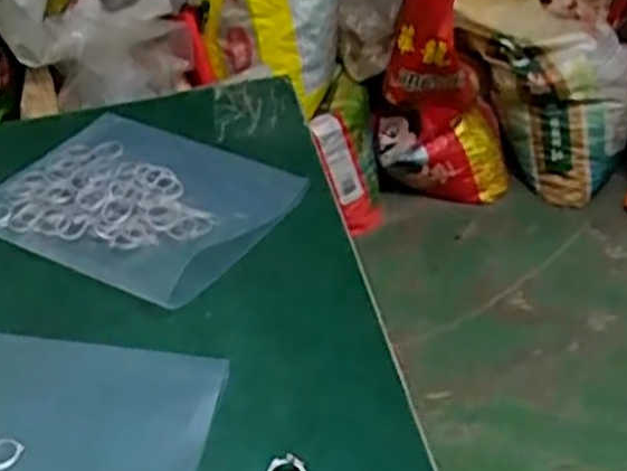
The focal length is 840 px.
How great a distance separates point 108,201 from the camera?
1.861ft

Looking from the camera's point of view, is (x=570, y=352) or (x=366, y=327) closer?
(x=366, y=327)

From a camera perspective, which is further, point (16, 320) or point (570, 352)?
point (570, 352)

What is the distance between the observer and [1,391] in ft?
1.477

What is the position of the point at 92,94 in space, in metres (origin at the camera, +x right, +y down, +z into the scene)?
(-0.373, -0.237, 1.414)

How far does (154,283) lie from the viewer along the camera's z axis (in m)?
0.495

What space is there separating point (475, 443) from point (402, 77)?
73.8 centimetres

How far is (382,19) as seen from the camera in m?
1.745

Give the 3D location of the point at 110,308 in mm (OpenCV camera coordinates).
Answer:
(-119, 43, 490)

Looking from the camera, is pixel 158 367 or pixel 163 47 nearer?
pixel 158 367

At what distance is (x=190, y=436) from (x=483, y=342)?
3.619 feet

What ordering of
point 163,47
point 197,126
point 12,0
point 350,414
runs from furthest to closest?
point 163,47, point 12,0, point 197,126, point 350,414

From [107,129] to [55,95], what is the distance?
2.966 feet

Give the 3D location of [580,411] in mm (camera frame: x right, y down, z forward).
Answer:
(412, 271, 1292)

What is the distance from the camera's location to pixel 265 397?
1.414 feet

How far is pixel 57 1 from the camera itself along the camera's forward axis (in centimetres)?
152.9

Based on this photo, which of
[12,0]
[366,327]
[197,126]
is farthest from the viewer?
[12,0]

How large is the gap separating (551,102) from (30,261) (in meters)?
1.382

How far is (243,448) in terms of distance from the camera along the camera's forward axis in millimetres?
414

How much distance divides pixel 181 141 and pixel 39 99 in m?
0.971

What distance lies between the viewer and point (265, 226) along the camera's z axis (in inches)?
20.07

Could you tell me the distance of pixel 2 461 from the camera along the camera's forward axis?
416 millimetres

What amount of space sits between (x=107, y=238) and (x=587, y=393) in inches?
39.40
